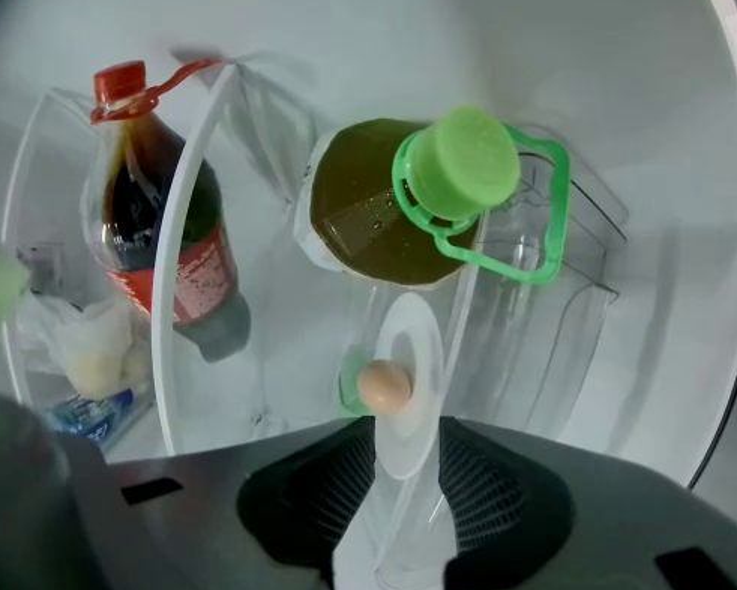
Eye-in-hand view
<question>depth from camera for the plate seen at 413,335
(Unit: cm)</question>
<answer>17.2cm</answer>
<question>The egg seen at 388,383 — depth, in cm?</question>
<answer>16.1cm</answer>
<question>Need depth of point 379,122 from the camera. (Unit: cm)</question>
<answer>9.8cm</answer>
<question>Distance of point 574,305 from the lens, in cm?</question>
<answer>13.3cm</answer>
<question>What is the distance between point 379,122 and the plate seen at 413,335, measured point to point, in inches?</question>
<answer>5.6in</answer>
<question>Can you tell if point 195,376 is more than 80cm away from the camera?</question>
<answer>nope</answer>
